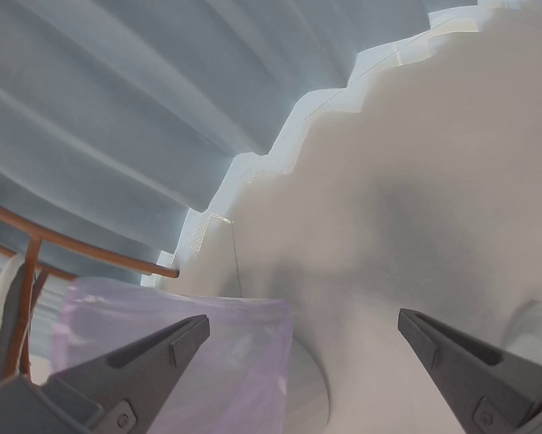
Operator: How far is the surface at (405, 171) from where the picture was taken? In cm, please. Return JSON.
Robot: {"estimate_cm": 21.9}
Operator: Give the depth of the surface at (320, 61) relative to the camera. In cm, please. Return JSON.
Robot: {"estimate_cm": 31.7}
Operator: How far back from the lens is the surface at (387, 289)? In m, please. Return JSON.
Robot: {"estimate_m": 0.191}
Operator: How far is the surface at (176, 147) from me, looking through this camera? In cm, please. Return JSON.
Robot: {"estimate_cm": 40.6}
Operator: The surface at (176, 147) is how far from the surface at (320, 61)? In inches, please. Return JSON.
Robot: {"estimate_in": 13.0}
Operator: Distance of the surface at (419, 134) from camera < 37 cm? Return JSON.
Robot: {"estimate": true}
